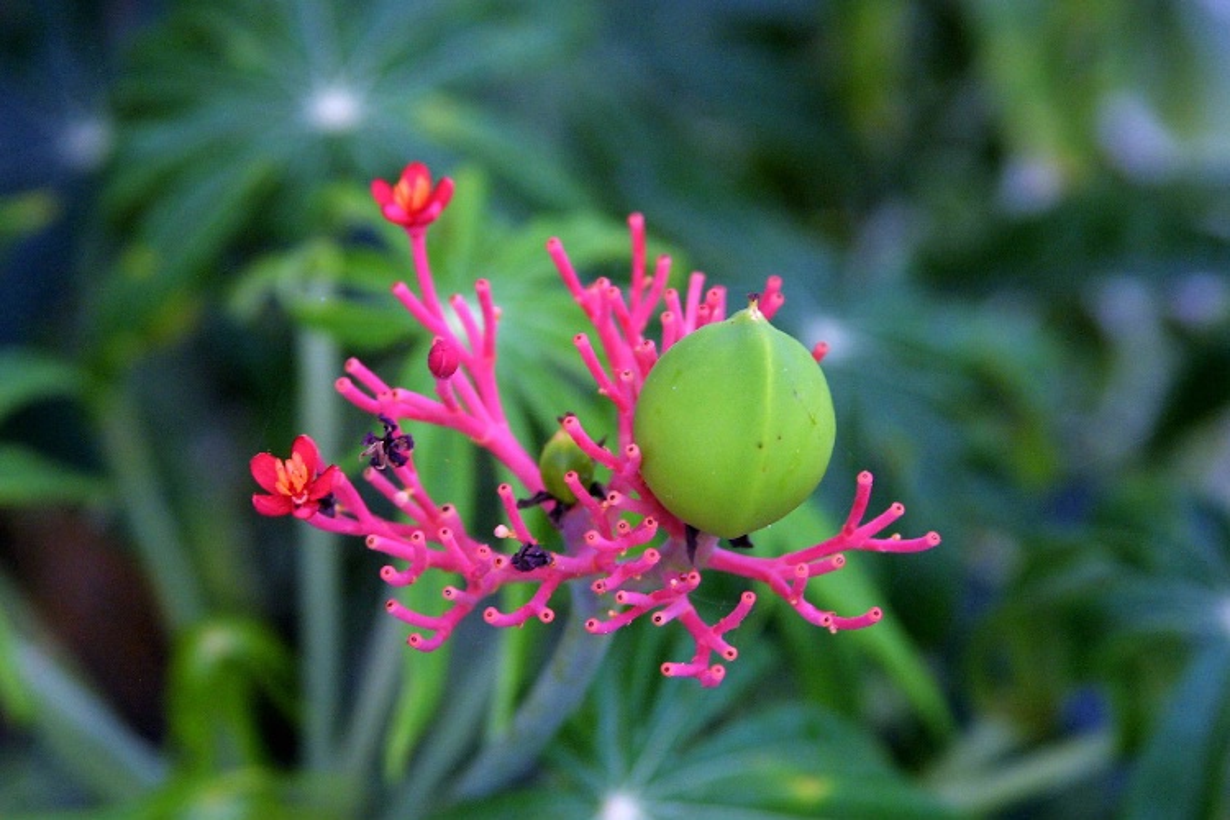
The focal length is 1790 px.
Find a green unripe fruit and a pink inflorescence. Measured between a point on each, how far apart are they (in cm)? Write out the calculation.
Green unripe fruit: at (733, 425), depth ~ 19.9 cm
Pink inflorescence: at (592, 514), depth ~ 20.8 cm
Gap across the image ~ 1.9 cm
Depth gap = 20.8 - 19.9 = 0.9 cm
Total distance = sqrt(gap across the image**2 + depth gap**2) = sqrt(1.9**2 + 0.9**2) = 2.1 cm
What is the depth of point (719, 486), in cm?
20.0
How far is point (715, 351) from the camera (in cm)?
20.0
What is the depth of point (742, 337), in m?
0.200
